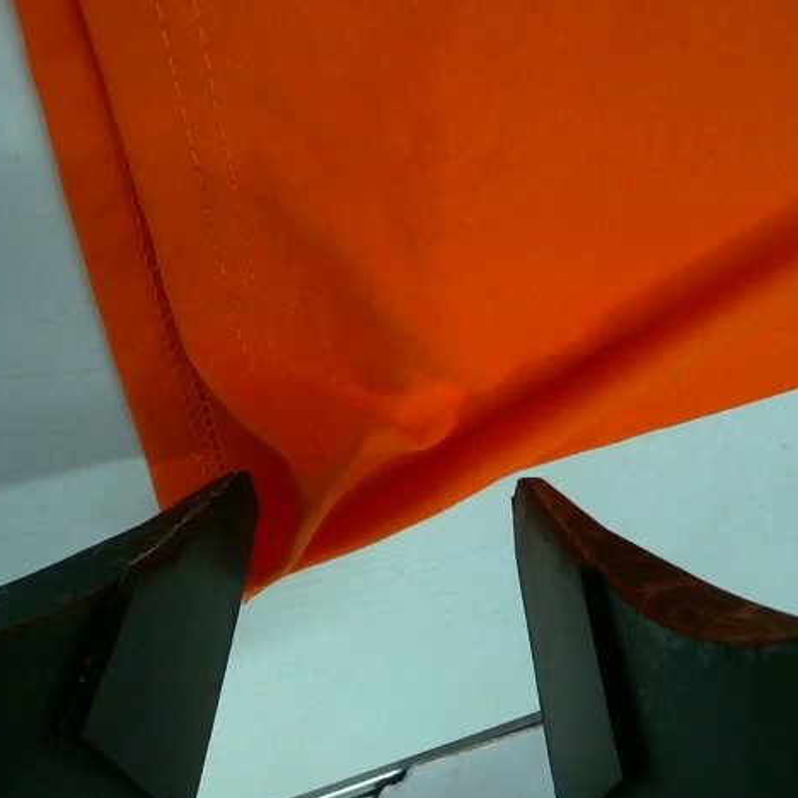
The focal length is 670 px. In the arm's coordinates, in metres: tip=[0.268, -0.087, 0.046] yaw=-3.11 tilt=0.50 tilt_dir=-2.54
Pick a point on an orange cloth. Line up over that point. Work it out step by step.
Orange cloth: at (415, 251)
Going straight down, the gripper lands at: (342, 429)
Gap right in the picture ≈ 0.021 m
Gap up in the picture ≈ 0.042 m
Picture right, in the arm's axes = (cos(yaw), sin(yaw)) = (cos(-3.11), sin(-3.11)) = (-1.000, -0.032)
Picture up, in the arm's axes = (-sin(yaw), cos(yaw)) = (0.032, -1.000)
Move = gap right × picture right + gap up × picture up = 0.021 × (-1.000, -0.032) + 0.042 × (0.032, -1.000) = (-0.020, -0.043) m
Goal = tip + move = (0.268, -0.087) + (-0.020, -0.043) = (0.248, -0.130) m
Length of the move = √((-0.020)² + (-0.043)²) = 0.047 m
Lined up already (within 0.02 m)? 0.047 ≥ 0.02, so no
